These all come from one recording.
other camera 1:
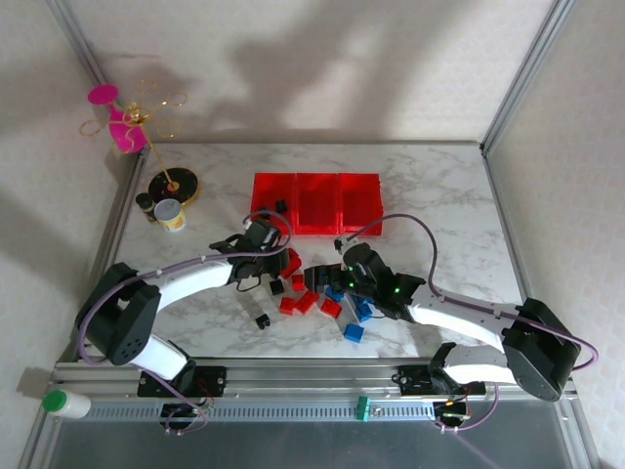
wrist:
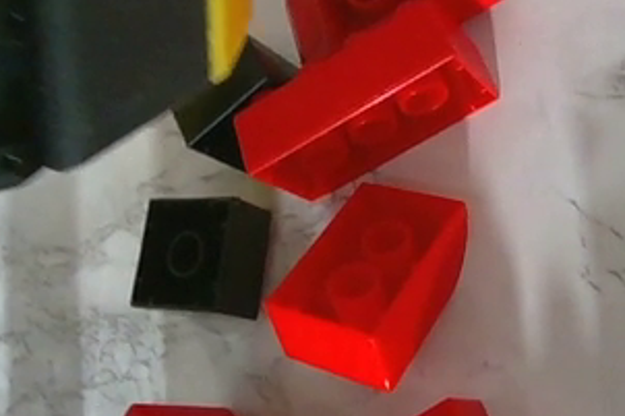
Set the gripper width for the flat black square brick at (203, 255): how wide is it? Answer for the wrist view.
approx. 3.7 cm

